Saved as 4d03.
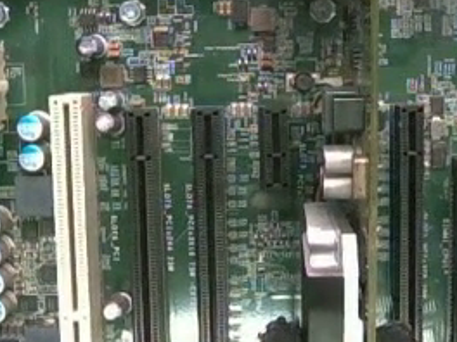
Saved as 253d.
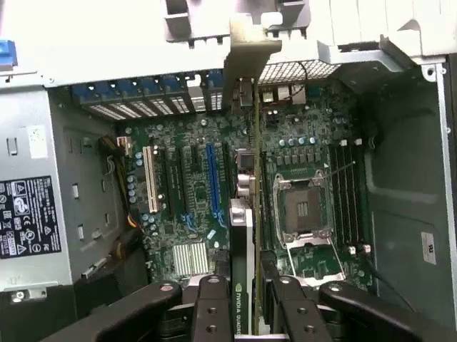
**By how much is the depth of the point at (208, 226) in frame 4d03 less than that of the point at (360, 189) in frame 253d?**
16.5 cm

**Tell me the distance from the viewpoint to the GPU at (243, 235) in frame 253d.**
13.4 cm

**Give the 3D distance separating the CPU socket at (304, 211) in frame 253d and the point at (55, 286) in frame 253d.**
29.4 cm

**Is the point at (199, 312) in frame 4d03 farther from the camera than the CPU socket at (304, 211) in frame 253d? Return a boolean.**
false

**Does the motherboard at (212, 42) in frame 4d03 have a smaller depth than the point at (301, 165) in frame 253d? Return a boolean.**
true

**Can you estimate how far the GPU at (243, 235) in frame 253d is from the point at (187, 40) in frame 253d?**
34.4 cm

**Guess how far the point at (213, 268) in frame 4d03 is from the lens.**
22.1 cm

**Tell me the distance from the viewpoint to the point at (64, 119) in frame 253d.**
25.0 cm

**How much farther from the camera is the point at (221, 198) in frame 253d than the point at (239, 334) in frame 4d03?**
15.4 cm

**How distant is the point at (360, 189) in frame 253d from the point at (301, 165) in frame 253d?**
8.9 cm

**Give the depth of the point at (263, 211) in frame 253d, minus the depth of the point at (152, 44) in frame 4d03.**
16.8 cm

